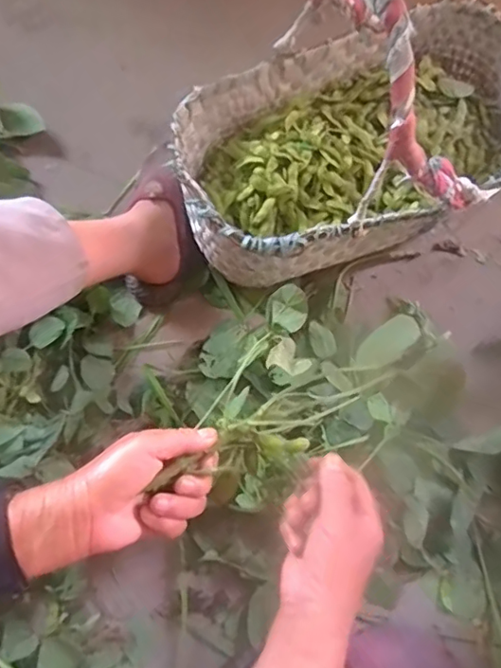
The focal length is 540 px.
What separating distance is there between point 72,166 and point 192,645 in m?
0.681

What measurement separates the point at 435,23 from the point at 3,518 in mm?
808

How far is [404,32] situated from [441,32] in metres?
0.393

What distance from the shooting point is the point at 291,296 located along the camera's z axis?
452 millimetres

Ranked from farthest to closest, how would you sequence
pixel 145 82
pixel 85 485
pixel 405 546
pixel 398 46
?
1. pixel 145 82
2. pixel 405 546
3. pixel 398 46
4. pixel 85 485

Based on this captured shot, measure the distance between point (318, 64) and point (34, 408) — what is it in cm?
58.2

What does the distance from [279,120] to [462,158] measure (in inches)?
10.71

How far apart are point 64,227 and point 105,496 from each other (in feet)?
0.969

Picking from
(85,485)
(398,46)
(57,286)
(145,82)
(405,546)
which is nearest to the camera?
(85,485)

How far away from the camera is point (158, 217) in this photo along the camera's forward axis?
2.244 ft

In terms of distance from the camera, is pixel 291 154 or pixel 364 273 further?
pixel 364 273

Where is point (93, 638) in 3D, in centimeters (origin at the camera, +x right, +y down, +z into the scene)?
(-18.0, 34.5, 64.1)

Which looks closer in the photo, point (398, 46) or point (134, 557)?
point (398, 46)

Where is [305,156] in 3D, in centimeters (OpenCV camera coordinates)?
(7.1, -22.9, 68.2)

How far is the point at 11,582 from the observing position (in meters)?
0.357

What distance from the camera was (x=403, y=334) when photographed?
550mm

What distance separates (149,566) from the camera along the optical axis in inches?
26.38

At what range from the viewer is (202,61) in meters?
0.886

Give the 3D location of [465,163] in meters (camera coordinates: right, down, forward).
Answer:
(0.305, -0.243, 0.754)

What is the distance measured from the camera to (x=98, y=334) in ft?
2.402

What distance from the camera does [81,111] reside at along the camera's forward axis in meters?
0.884

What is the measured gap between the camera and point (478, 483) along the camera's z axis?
670mm

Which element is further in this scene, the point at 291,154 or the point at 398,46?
the point at 291,154
